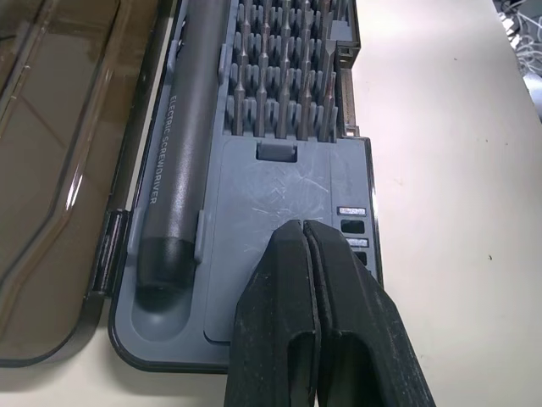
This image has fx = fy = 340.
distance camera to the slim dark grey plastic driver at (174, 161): 0.105 meters
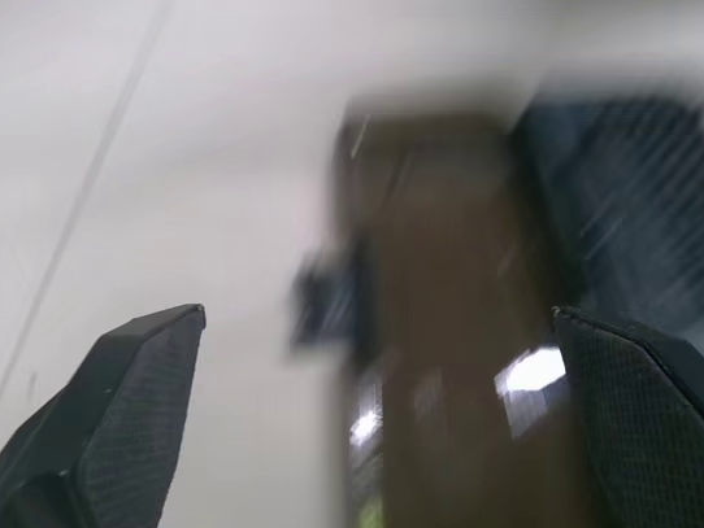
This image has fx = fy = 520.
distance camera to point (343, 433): 0.173 meters
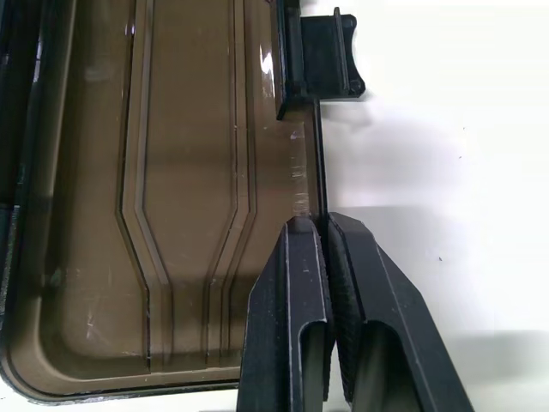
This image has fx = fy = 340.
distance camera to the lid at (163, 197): 0.103 meters
